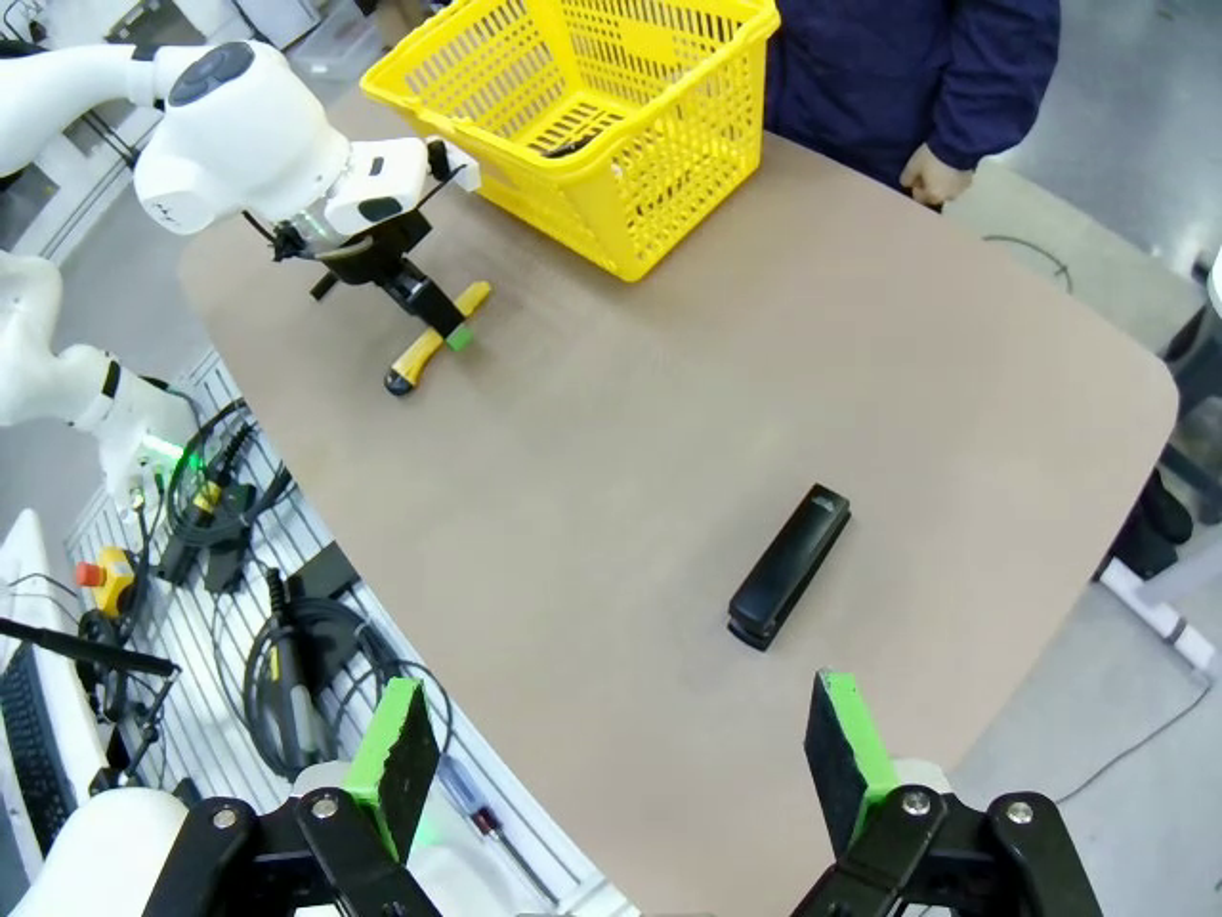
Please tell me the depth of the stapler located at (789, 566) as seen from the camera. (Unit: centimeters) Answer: 43.8 centimeters
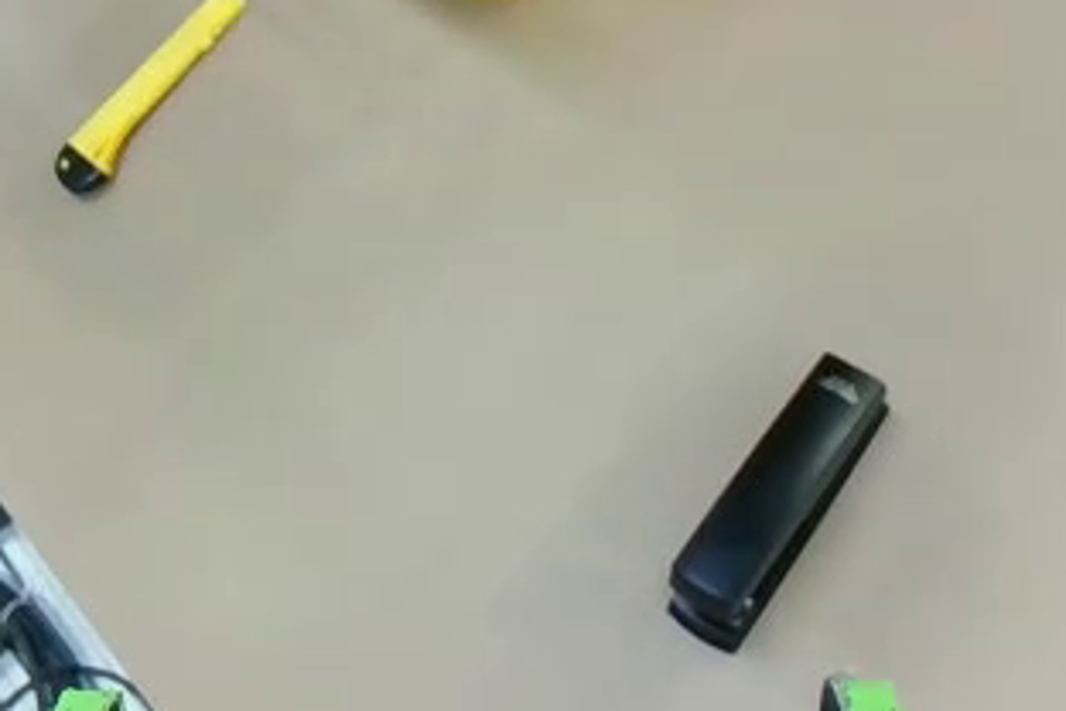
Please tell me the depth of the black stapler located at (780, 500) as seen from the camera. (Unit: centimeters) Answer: 43.8 centimeters
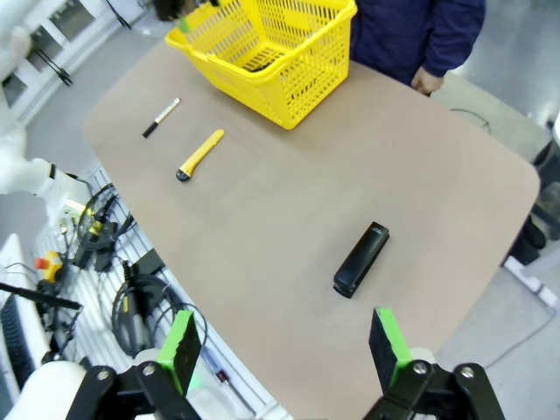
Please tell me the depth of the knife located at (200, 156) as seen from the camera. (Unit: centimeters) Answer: 68.4 centimeters
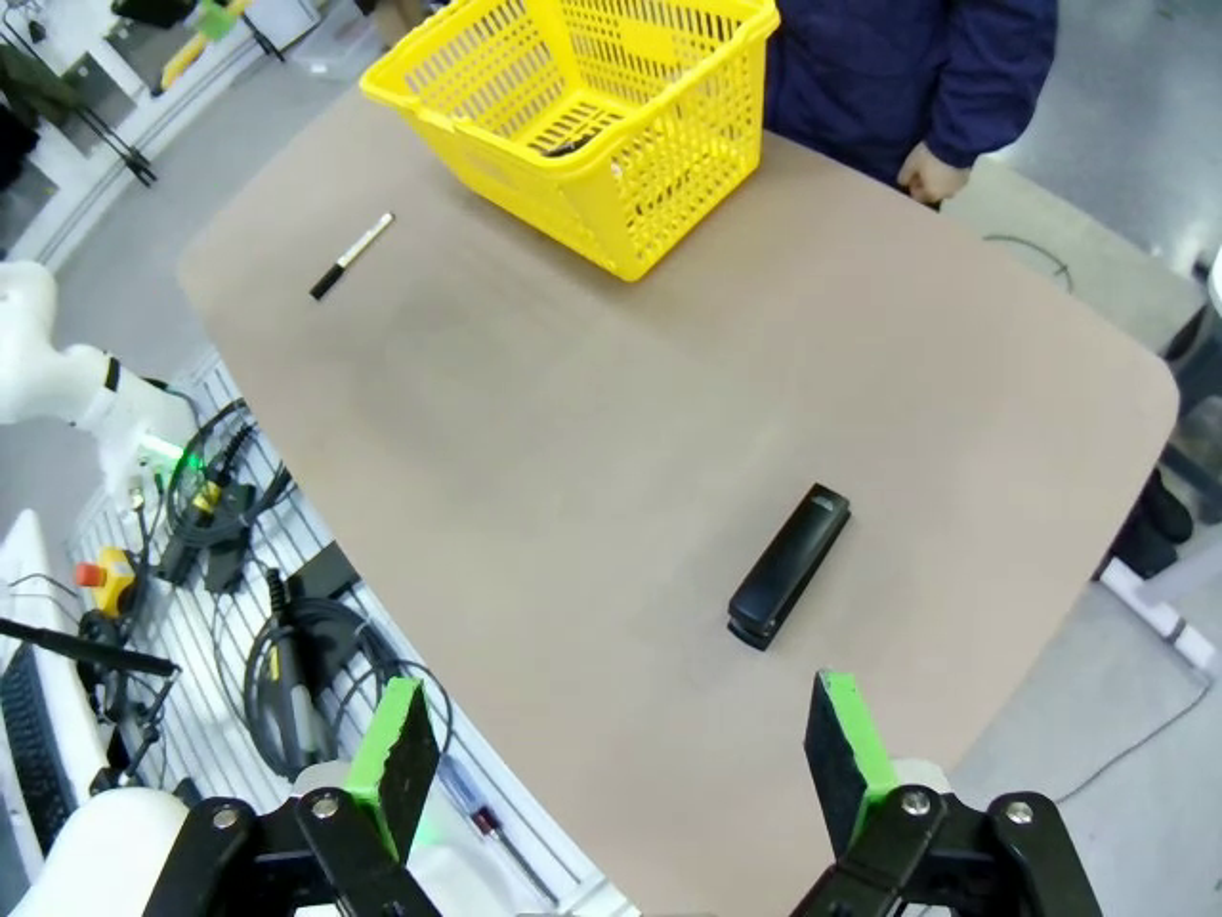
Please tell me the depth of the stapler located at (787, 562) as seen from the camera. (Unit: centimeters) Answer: 43.9 centimeters
